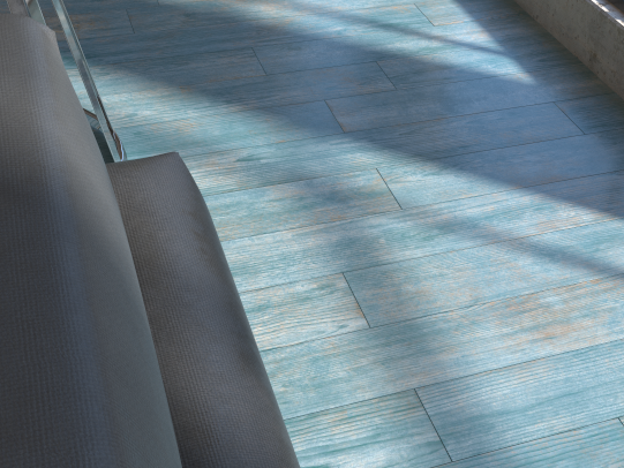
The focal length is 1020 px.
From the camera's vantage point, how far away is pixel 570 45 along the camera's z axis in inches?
104

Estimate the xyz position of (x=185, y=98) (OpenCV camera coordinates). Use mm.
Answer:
(-296, -320, 2436)

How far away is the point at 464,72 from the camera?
255 centimetres

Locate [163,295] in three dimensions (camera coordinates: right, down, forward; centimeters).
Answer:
(-18, 7, 125)

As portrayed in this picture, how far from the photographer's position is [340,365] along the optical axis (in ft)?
5.59

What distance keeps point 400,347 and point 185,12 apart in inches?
57.0

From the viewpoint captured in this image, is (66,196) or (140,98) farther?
(140,98)

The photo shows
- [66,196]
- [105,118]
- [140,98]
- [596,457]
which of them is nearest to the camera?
[66,196]

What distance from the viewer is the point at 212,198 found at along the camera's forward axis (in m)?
2.10

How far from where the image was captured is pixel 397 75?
2.53 meters

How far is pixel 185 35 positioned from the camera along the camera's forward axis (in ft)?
8.90

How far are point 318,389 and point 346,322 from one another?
0.17m

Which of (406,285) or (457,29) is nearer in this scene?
(406,285)

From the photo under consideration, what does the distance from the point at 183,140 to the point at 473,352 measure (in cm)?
89

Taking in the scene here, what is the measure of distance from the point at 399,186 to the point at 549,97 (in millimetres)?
554

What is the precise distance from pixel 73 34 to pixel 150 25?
0.70 meters

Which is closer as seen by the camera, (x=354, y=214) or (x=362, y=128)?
(x=354, y=214)

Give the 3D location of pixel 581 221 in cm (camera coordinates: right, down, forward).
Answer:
(54, -2, 202)

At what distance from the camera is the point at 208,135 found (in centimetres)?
230

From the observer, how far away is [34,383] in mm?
708

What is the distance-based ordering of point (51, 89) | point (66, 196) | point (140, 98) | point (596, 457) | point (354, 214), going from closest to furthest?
point (66, 196) < point (51, 89) < point (596, 457) < point (354, 214) < point (140, 98)

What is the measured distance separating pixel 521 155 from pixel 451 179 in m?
0.19

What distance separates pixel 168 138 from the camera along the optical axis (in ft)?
7.50
